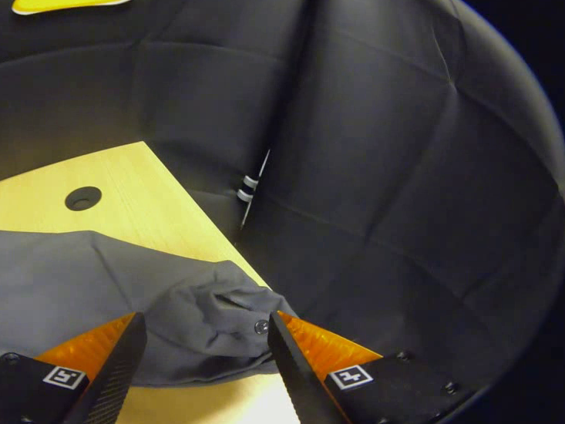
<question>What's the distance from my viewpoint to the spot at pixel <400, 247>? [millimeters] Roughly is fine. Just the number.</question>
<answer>453</answer>
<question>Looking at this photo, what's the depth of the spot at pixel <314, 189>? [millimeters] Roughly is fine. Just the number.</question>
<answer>477</answer>
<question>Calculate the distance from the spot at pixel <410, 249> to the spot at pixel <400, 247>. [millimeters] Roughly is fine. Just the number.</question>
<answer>23</answer>
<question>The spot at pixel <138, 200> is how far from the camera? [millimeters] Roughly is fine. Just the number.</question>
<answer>274</answer>
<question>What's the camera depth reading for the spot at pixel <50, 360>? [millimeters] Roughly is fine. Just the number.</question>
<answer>49</answer>
